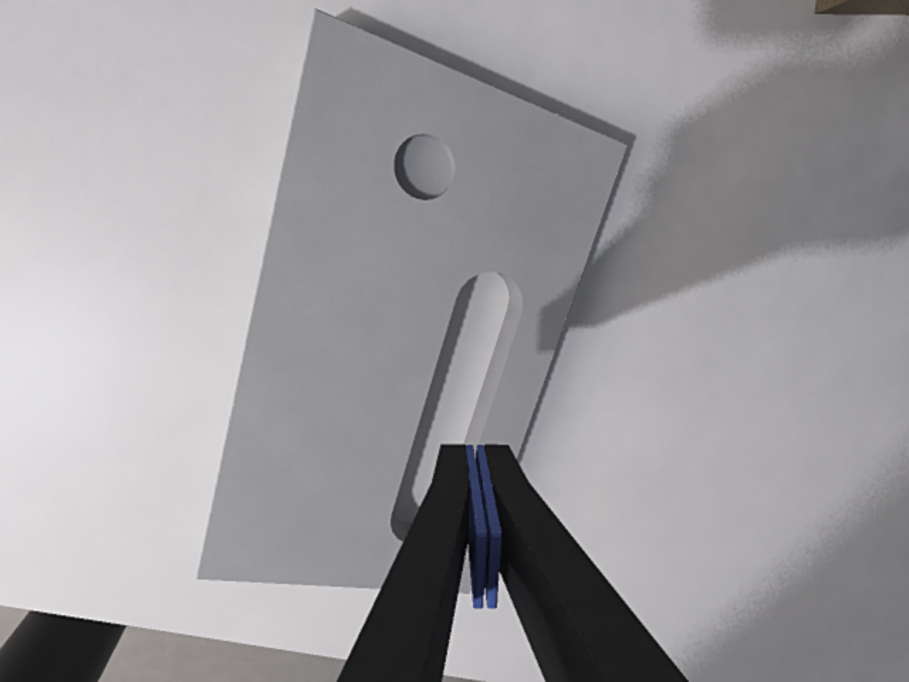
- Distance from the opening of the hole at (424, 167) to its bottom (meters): 0.006
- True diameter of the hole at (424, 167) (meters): 0.022
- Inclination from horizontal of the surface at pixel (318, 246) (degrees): 0
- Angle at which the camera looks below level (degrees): 69
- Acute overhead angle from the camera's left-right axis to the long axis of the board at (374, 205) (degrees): 73
